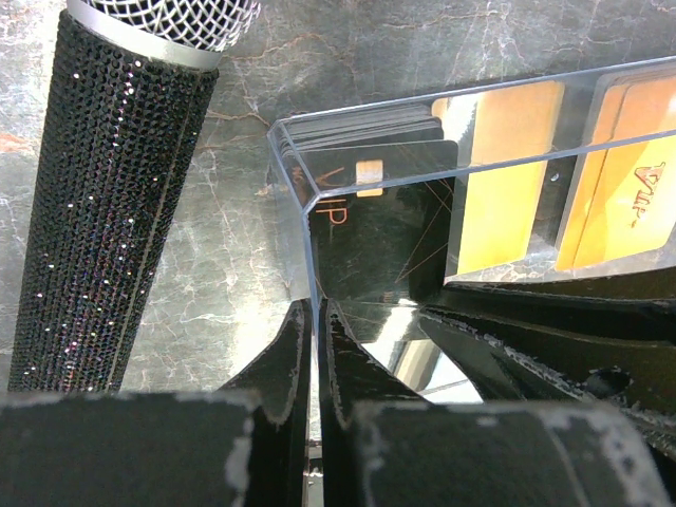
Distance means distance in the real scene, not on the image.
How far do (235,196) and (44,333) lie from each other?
7.9 centimetres

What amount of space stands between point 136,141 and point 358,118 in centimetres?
7.7

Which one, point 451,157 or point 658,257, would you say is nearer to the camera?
point 451,157

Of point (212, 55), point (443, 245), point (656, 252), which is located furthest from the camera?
point (656, 252)

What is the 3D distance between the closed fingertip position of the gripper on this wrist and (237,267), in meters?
0.058

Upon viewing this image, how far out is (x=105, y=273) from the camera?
0.437 feet

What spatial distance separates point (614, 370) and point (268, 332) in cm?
15.0

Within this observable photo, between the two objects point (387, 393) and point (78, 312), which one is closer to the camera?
point (387, 393)

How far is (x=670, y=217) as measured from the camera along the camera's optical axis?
223 mm

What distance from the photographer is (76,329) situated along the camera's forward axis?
142mm

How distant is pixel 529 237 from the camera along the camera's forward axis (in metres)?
0.226

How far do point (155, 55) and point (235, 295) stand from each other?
117 millimetres

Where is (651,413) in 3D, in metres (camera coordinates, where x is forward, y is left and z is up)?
(0.086, -0.058, -0.030)

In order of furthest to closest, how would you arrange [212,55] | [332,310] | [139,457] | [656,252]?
[656,252], [332,310], [212,55], [139,457]

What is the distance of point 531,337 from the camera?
0.414 ft

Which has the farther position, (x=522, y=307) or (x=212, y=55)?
(x=522, y=307)

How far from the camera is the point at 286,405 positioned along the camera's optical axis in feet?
0.230

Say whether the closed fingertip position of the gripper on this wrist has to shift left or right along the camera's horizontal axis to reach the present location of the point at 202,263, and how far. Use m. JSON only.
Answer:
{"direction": "left", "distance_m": 0.049}

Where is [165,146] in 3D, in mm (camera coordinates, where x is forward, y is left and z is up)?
(118, 45, 28)

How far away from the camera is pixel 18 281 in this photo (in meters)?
0.167

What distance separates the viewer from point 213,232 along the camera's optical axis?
0.181 metres

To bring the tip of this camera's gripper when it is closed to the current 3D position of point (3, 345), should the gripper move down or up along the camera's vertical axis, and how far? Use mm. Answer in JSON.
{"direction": "down", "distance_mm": 19}

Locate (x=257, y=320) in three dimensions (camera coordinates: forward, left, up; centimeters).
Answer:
(21.2, 3.8, -3.1)

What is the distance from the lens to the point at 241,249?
0.188m

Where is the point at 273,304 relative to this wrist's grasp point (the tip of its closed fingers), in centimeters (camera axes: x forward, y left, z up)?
(6.0, 2.3, -0.5)

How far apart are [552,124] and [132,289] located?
0.563 ft

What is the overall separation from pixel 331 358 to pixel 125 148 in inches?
2.90
